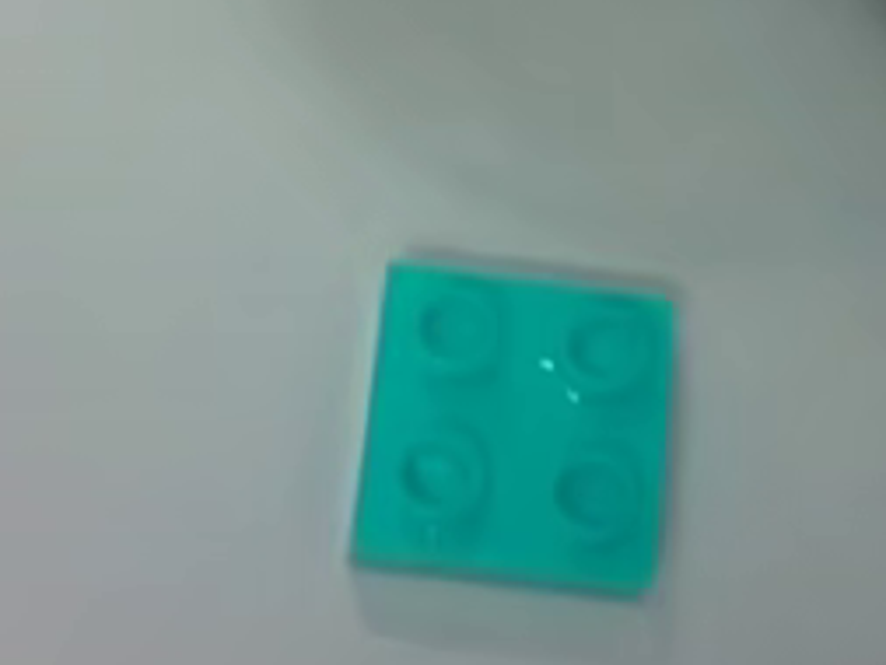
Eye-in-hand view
the teal block width across ... 3.3 cm
the teal block depth estimate ... 22.4 cm
